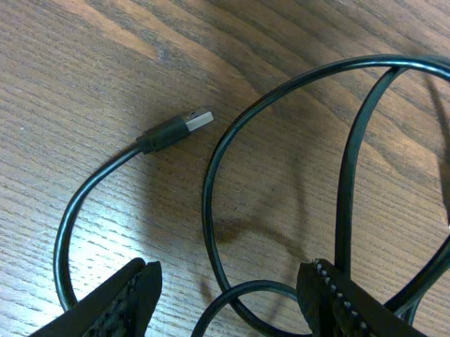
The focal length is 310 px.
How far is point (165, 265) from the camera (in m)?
0.148
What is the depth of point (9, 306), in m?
0.137
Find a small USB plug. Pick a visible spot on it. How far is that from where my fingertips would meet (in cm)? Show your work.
Where the fingertips would meet: at (227, 276), depth ≈ 9.5 cm
Small USB plug: at (177, 127), depth ≈ 14.1 cm
Ahead = object depth − fingertip depth = 14.1 − 9.5 = 4.6 cm
Right of the fingertips ≈ -2.4 cm
Down from the fingertips ≈ -5.3 cm
Straight-line distance = √(ahead² + right² + down²) = √(4.6² + (-2.4)² + (-5.3)²) = 7.4 cm
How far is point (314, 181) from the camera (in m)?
0.159
